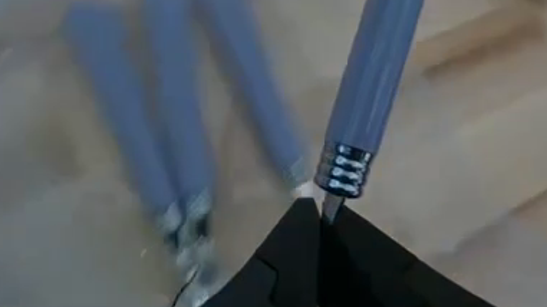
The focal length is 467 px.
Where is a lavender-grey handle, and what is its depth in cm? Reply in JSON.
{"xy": [395, 10], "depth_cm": 9.3}
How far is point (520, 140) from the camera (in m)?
0.237
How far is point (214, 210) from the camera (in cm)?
19.0
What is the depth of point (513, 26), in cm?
24.1
